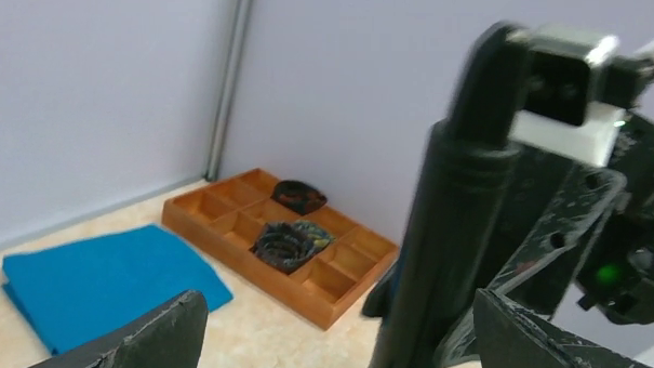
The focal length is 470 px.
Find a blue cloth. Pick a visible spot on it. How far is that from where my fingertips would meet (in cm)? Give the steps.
Where the fingertips would meet: at (338, 302), depth ≈ 14.9 cm
Blue cloth: at (83, 285), depth ≈ 60.8 cm
Forward = object depth − fingertip depth = 60.8 − 14.9 = 45.9 cm
Right of the fingertips ≈ -33.3 cm
Down from the fingertips ≈ 3.8 cm
Total distance = √(forward² + right² + down²) = √(45.9² + (-33.3)² + 3.8²) = 56.8 cm
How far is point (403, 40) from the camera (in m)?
0.769
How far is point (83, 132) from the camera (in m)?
0.712
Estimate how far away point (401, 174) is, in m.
0.854
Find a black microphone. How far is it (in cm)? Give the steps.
Location: (421, 298)
Edge pixels: (403, 239), (480, 264)
Size in pixels = √((480 − 403)² + (264 − 239)²) = 81 px
True size ≈ 3.1 cm
Distance from the camera = focal length × true size ÷ size in pixels = 470 × 3.1 ÷ 81 = 18.0 cm
